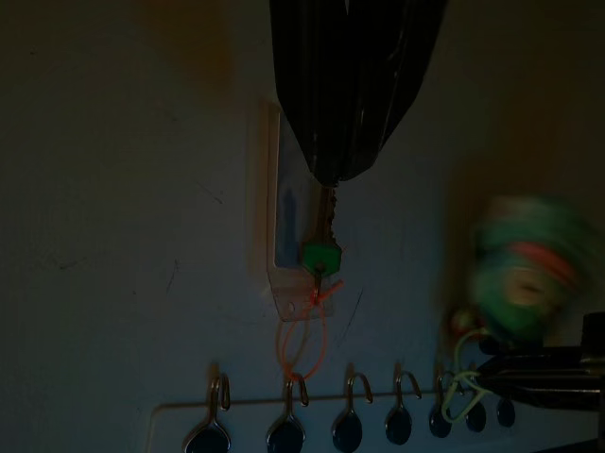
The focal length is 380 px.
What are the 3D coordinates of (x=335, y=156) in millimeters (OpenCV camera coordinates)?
(7, -17, 85)

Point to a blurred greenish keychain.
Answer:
[523, 276]

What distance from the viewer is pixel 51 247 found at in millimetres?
137

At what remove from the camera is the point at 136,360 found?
0.148 meters

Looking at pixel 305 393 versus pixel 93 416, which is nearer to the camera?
pixel 93 416

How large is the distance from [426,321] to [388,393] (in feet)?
0.174

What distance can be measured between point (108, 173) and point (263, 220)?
6.9cm

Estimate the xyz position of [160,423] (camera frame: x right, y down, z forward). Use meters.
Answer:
(-0.057, 0.078, 0.150)

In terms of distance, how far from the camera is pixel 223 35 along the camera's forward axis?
0.171 m

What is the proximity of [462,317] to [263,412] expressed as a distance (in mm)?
155

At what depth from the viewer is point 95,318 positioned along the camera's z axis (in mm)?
142

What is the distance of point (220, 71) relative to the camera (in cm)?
17.0

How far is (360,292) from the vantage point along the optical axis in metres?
0.218

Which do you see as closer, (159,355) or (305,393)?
(159,355)

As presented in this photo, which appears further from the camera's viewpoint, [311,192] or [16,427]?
[311,192]

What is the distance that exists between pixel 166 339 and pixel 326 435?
0.326 ft

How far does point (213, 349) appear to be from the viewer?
6.56 inches

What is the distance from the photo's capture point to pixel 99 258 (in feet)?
0.475
